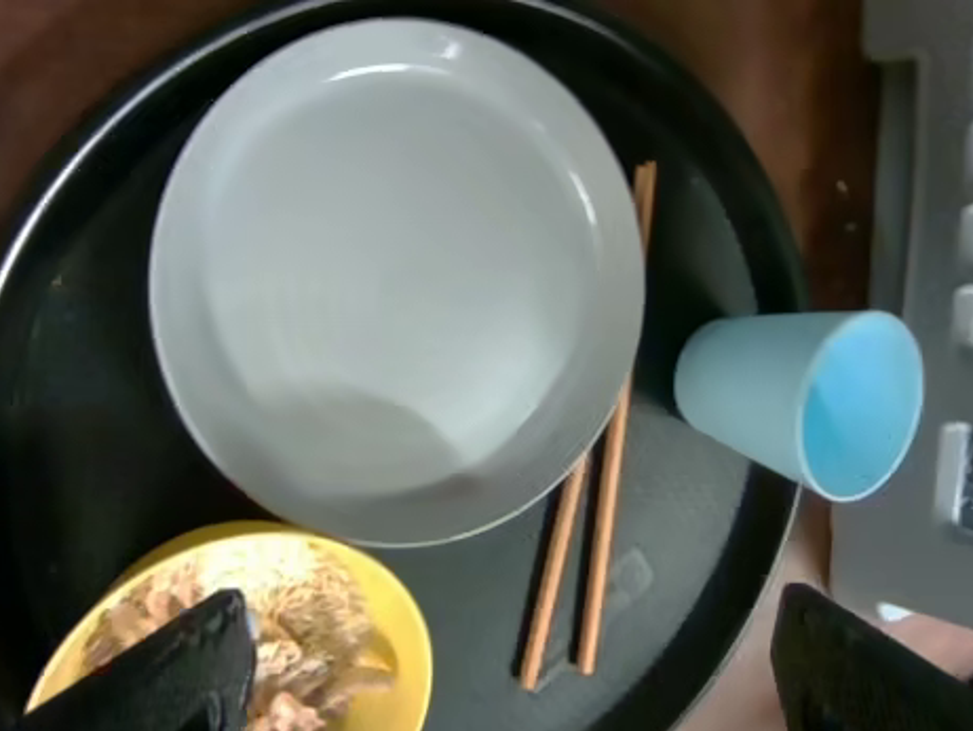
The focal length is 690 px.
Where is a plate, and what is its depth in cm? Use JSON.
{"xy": [397, 260], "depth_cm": 25.9}
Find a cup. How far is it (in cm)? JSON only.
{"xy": [800, 383], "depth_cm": 25.6}
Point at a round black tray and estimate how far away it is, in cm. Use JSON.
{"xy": [79, 478], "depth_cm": 22.1}
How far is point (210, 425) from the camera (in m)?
0.224
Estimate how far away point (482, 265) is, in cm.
27.6
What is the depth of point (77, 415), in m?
0.218
